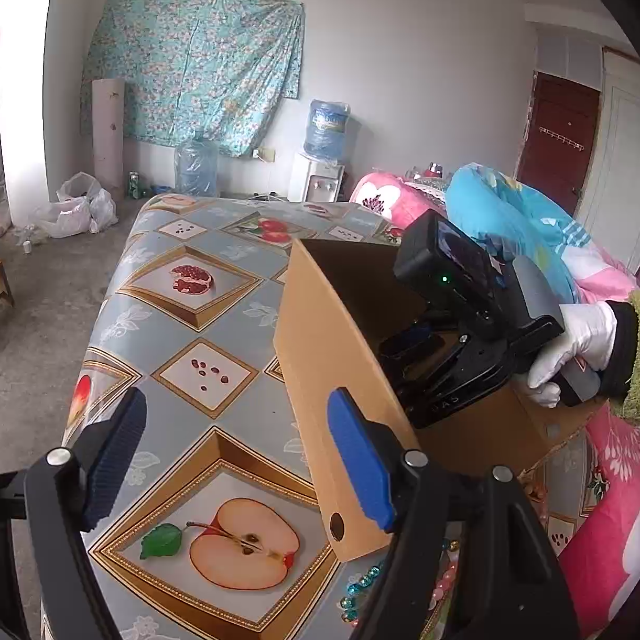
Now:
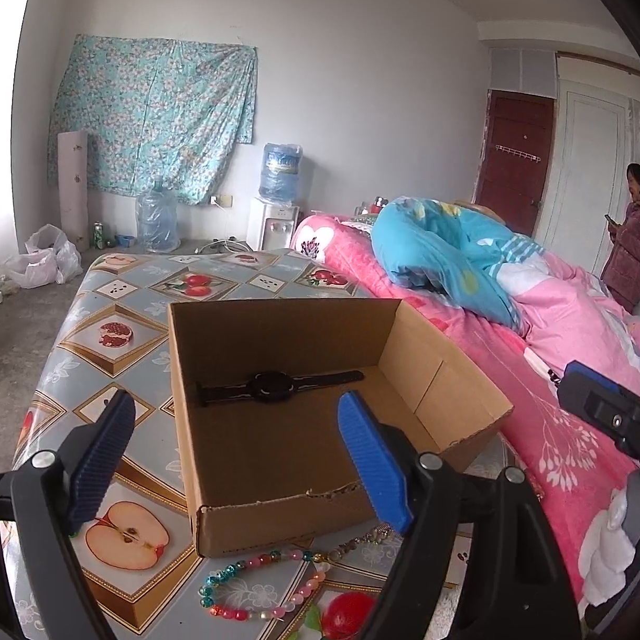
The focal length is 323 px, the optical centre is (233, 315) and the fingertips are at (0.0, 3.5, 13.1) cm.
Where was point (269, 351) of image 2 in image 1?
[387, 308]
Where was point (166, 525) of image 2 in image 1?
[294, 526]
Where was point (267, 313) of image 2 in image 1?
[394, 261]
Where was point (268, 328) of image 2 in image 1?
[391, 280]
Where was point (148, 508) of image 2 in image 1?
[268, 504]
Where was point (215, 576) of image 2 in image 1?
[358, 582]
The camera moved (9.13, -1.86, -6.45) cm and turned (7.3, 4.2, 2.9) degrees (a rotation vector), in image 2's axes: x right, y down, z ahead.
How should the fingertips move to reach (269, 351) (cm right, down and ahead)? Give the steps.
In image 1: (387, 308)
Lens distortion: too large to triangulate
Estimated depth ≈ 38.5 cm
Right of the camera = (x - centre x) × depth / focal length = (269 - 233) × 38.5 / 323 = 4.3 cm
Down from the camera = (y - centre y) × depth / focal length = (351 - 315) × 38.5 / 323 = 4.3 cm
Offset = (right, down, depth) - fingertips = (4.3, 4.3, 38.5) - (0.0, 3.5, 13.1) = (4.3, 0.8, 25.4) cm
Between the fingers? no
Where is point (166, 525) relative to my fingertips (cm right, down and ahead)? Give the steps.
In image 1: (294, 526)
Lens distortion: too large to triangulate
Estimated depth ≈ 22.5 cm
Right of the camera ≈ -5.6 cm
Down from the camera ≈ 17.7 cm
Offset = (right, down, depth) - fingertips = (-5.6, 17.7, 22.5) - (0.0, 3.5, 13.1) = (-5.6, 14.2, 9.4) cm
Between the fingers? no
